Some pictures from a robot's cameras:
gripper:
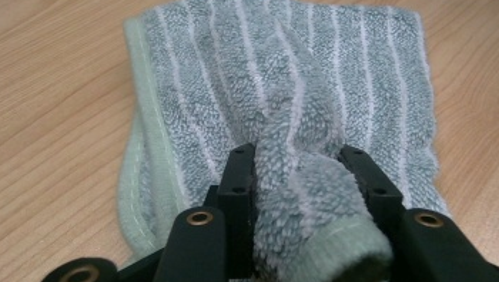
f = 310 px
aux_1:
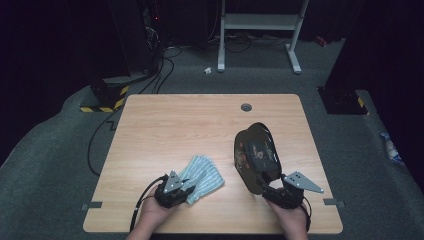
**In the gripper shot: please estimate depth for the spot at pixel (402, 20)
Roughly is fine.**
Approx. 7 inches

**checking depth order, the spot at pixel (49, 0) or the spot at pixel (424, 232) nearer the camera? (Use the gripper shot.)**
The spot at pixel (424, 232)

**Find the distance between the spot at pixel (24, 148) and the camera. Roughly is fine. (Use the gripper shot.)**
Approx. 6 inches

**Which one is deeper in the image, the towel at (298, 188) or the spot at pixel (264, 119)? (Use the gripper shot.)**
The spot at pixel (264, 119)

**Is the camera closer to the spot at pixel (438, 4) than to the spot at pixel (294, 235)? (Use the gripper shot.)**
No

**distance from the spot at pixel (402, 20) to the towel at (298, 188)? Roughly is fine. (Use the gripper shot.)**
Approx. 6 inches

